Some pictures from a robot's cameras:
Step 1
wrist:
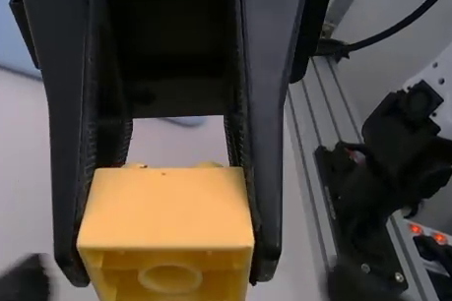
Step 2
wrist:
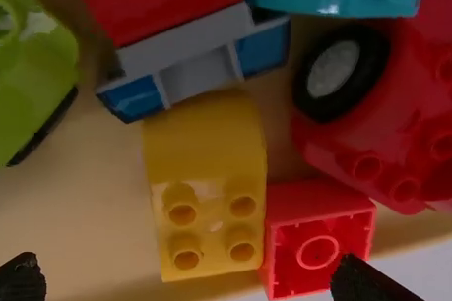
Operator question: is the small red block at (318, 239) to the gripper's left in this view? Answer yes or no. No
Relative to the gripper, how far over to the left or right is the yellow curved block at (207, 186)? Right 0.2 in
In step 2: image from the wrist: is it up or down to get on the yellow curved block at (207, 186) Up
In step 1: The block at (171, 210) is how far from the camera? About 2.8 in
